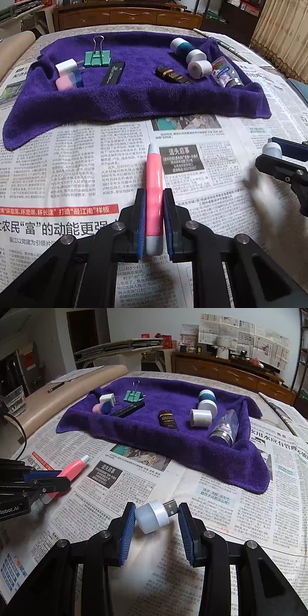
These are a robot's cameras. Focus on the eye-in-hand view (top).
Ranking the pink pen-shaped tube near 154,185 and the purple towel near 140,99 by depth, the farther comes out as the purple towel.
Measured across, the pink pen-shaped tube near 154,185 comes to 1 cm.
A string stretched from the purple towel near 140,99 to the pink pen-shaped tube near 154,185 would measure 9 cm.
